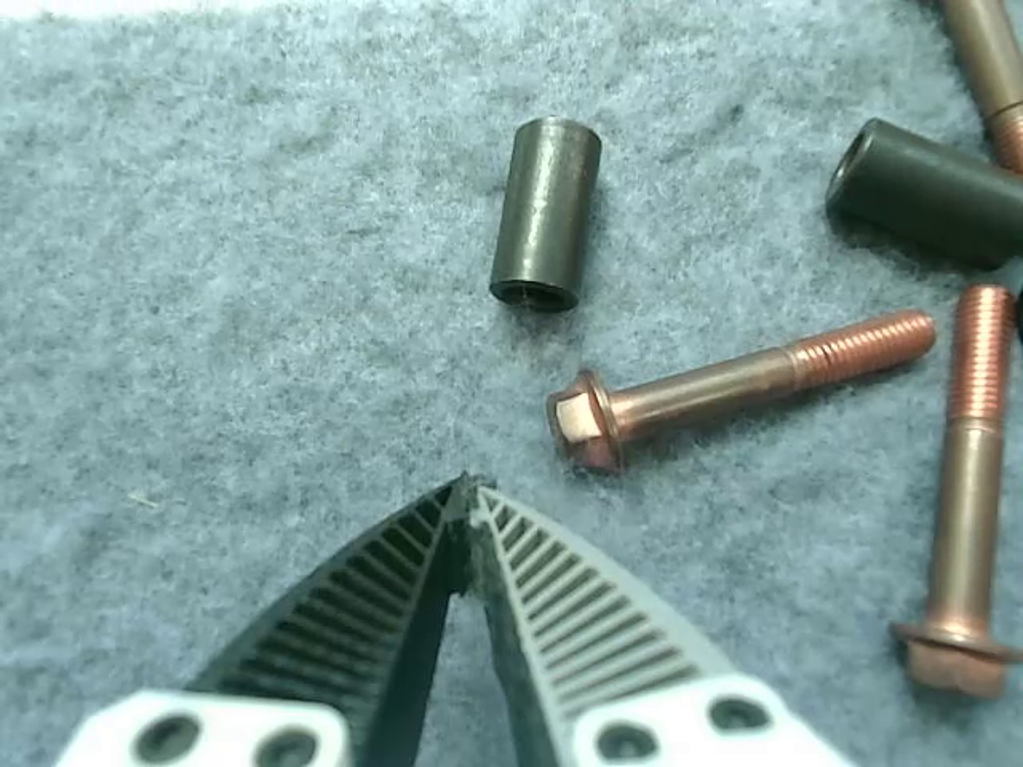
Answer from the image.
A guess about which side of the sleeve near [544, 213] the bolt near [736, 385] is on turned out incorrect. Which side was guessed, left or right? left
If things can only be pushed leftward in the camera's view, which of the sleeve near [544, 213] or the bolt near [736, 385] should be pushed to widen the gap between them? the sleeve
